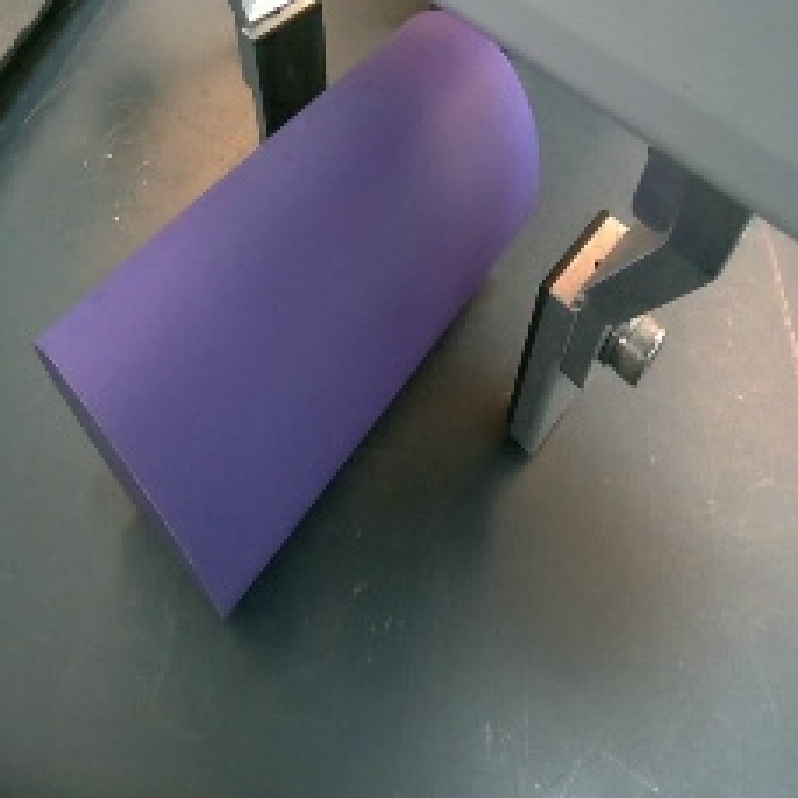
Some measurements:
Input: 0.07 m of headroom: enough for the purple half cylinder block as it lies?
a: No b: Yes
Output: b
